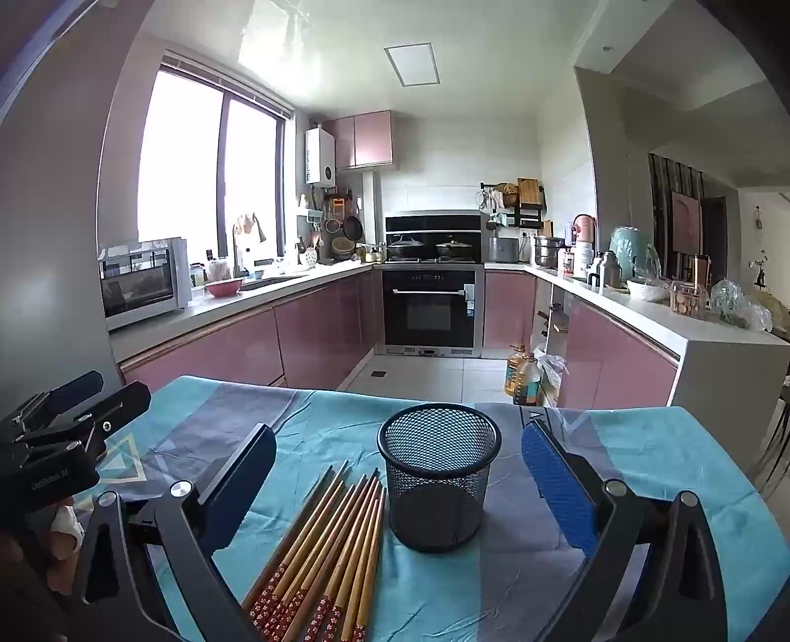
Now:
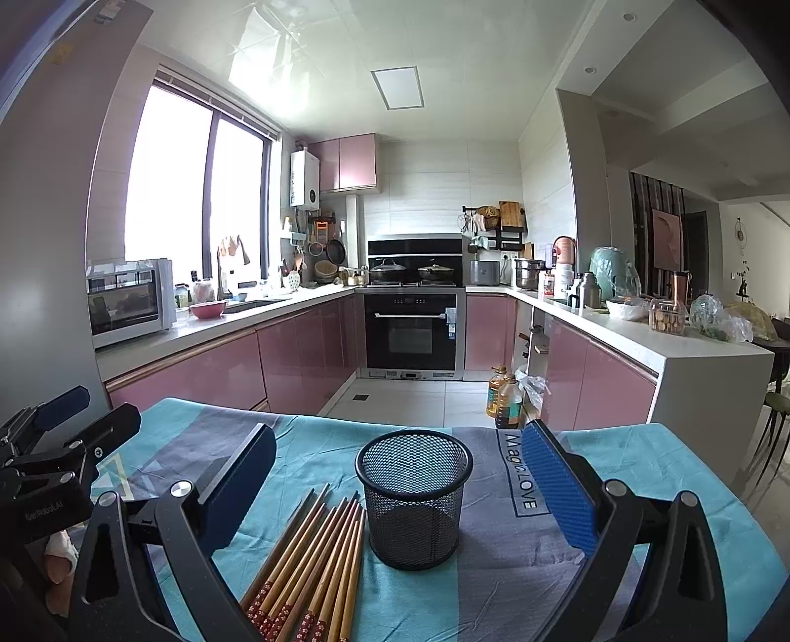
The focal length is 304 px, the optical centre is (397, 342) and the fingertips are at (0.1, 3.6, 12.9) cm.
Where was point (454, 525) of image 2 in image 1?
[477, 506]
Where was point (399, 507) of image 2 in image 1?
[423, 486]
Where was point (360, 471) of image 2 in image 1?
[383, 446]
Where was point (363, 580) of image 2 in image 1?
[382, 563]
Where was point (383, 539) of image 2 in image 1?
[404, 519]
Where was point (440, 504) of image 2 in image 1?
[465, 483]
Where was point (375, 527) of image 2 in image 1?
[397, 507]
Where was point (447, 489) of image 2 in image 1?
[474, 466]
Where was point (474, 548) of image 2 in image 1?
[497, 531]
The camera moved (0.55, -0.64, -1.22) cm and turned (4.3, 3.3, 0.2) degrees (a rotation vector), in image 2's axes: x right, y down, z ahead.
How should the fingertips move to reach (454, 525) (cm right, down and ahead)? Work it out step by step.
In image 1: (477, 506)
Lens distortion: too large to triangulate
Estimated depth ≈ 20.4 cm
Right of the camera ≈ 4.4 cm
Down from the camera ≈ 14.4 cm
Offset = (right, down, depth) - fingertips = (4.4, 14.4, 20.4) - (0.1, 3.6, 12.9) = (4.3, 10.8, 7.5) cm
Between the fingers? no
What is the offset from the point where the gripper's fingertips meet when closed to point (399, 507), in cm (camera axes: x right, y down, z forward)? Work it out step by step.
In image 1: (423, 486)
Lens distortion: too large to triangulate
Estimated depth ≈ 18.1 cm
Right of the camera ≈ 0.2 cm
Down from the camera ≈ 11.0 cm
Offset = (right, down, depth) - fingertips = (0.2, 11.0, 18.1) - (0.1, 3.6, 12.9) = (0.1, 7.4, 5.2) cm
Between the fingers? no
